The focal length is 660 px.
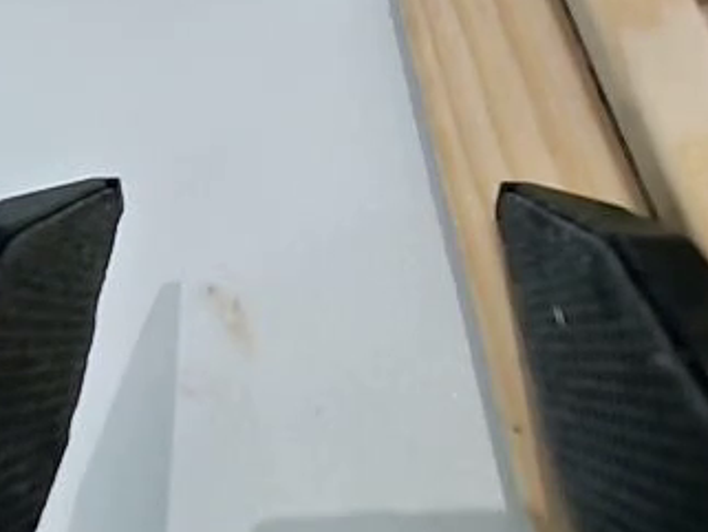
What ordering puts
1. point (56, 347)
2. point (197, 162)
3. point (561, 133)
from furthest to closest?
point (197, 162) → point (561, 133) → point (56, 347)

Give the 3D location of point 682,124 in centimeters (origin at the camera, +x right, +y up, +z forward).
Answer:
(4.3, 1.9, 9.0)

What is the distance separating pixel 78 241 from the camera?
8.6cm

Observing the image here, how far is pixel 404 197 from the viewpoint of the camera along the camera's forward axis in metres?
0.11

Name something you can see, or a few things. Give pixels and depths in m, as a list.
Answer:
- thin black-ended bar [481, 56]: 0.109 m

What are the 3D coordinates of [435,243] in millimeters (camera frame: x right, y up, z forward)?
(13, 4, 108)

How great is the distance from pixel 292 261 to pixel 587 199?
0.157ft

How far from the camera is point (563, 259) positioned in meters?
0.08

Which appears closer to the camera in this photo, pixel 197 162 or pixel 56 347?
pixel 56 347

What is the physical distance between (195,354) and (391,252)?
0.04 metres

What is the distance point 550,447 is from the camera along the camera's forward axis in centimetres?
8.8

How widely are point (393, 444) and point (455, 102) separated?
0.05m

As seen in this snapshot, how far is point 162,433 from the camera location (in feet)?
0.37

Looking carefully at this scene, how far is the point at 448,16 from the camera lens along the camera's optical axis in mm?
113

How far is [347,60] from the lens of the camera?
4.85 inches

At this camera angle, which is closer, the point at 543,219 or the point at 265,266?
the point at 543,219

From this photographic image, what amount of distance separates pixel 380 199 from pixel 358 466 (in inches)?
1.65

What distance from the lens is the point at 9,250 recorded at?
0.223ft
